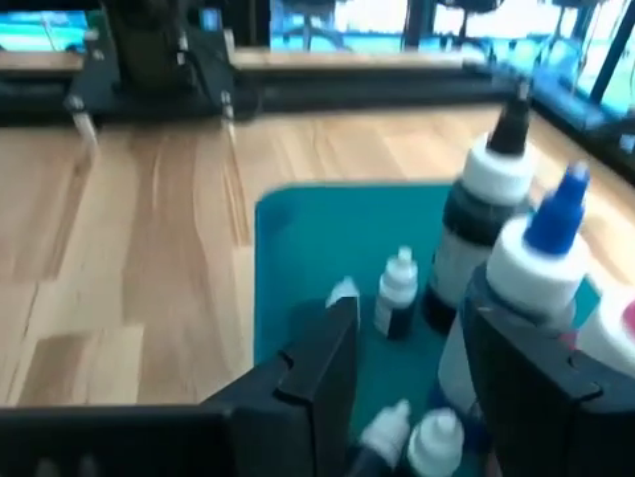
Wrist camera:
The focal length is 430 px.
From the jaws, how far left or right is the teal tray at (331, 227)?
Roughly 3.2 centimeters to the left.
To grab the cap at (557, 219), do I steer left or right?
Right!
Approach-axis distance from fingertips to the teal tray, please.
Something like 9.9 centimeters.
Camera-to-cap at (557, 219) range?
Somewhere near 11.8 centimeters.
